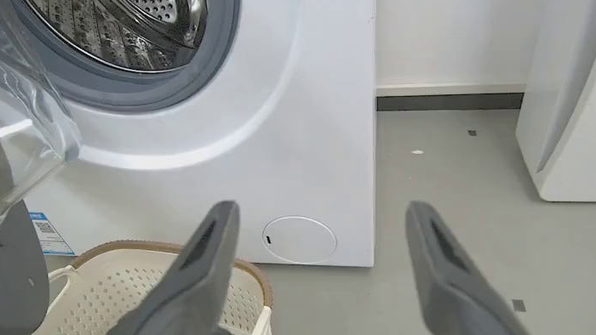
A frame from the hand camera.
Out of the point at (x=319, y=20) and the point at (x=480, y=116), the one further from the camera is the point at (x=480, y=116).
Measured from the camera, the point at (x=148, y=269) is 59.7 cm away.
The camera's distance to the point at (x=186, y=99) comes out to 52.0 cm.
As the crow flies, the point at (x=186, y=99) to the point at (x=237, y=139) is 8.0 cm.
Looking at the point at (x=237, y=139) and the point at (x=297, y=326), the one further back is the point at (x=297, y=326).
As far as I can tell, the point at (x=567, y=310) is 57.0 cm from the camera.
